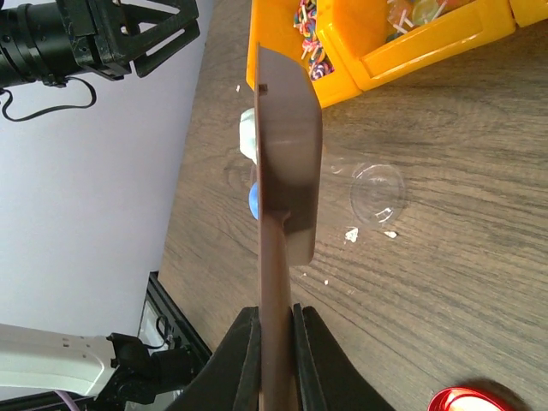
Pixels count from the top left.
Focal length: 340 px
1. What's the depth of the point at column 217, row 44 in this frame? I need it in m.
Around 0.647 m.
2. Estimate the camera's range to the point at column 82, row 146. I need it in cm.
66.7 cm or so.
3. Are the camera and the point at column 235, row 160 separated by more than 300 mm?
Yes
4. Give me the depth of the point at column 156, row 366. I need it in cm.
Close to 50.5 cm.
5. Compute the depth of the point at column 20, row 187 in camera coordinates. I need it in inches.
Looks like 24.6 in.
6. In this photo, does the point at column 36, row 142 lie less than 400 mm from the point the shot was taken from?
No
